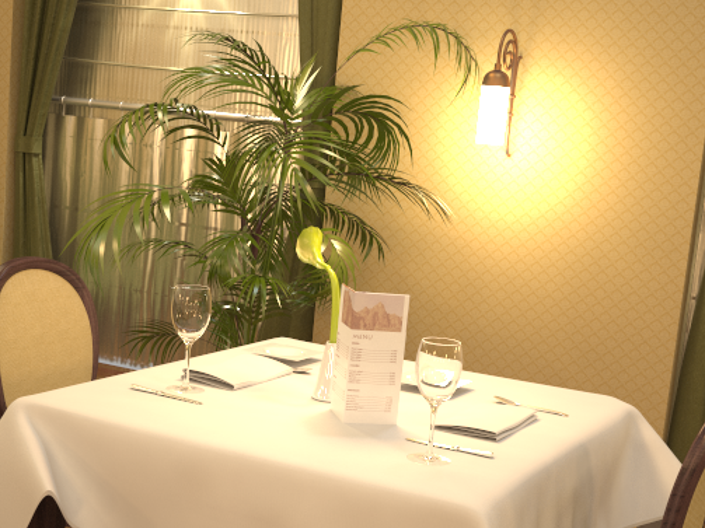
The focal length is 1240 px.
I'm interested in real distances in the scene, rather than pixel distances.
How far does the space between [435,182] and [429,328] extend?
0.64 metres

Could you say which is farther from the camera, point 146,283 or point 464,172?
point 146,283

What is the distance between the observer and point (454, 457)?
2361 mm

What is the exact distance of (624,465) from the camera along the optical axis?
9.55 ft

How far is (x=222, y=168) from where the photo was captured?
4943 mm

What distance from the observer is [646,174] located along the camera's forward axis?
5.04 m

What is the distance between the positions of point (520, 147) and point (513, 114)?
0.15 m

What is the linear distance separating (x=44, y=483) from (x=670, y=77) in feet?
11.3

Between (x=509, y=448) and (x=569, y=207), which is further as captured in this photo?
(x=569, y=207)

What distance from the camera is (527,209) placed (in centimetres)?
528

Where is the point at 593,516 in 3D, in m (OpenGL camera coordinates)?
(0.52, -0.55, -2.67)

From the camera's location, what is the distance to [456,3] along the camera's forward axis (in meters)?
5.36

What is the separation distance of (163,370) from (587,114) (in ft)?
9.15

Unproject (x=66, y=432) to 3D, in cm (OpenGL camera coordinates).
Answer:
(-56, -33, -244)

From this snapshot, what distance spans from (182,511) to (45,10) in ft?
15.1

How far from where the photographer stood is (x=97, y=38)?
6.47 meters

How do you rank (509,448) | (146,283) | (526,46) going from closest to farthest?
(509,448)
(526,46)
(146,283)

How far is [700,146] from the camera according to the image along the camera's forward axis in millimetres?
4949

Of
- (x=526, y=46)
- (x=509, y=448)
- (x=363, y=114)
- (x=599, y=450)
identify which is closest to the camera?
(x=509, y=448)

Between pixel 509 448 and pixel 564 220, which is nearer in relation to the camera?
pixel 509 448

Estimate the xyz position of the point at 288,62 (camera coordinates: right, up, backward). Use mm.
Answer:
(-308, 960, -5998)

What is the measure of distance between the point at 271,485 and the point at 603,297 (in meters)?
3.16

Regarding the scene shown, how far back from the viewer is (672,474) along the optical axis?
292 cm
